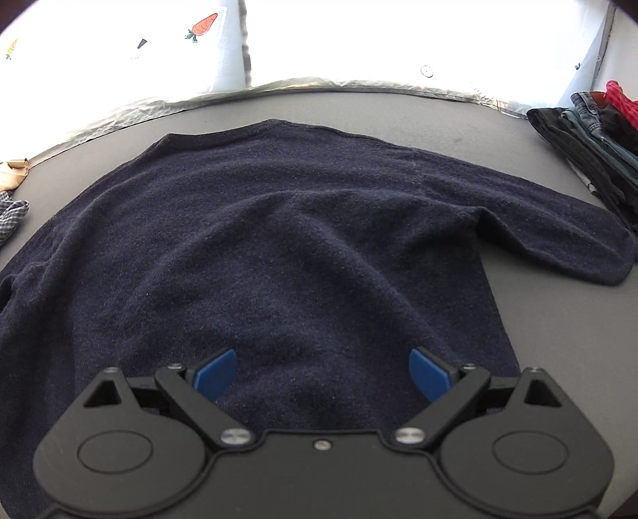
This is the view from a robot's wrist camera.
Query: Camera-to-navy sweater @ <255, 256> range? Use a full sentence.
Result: Relative to the camera, the navy sweater @ <255, 256> sits at a depth of 24.6 centimeters.
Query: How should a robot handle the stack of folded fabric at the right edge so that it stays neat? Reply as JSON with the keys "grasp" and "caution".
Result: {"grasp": "support the stack from underneath and keep it level", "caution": "avoid pulling on a single layer, which could unfold the pile"}
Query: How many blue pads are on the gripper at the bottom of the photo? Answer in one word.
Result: Two
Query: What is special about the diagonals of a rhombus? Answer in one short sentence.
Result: They bisect each other at right angles.
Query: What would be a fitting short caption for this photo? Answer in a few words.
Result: Gripper above a spread-out dark garment
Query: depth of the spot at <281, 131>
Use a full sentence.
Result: The estimated depth of the spot at <281, 131> from the camera is 36.2 centimeters.
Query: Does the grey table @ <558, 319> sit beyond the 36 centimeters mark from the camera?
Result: Nope
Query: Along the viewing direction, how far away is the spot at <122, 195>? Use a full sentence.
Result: The spot at <122, 195> lies at roughly 29.2 centimeters from the camera.
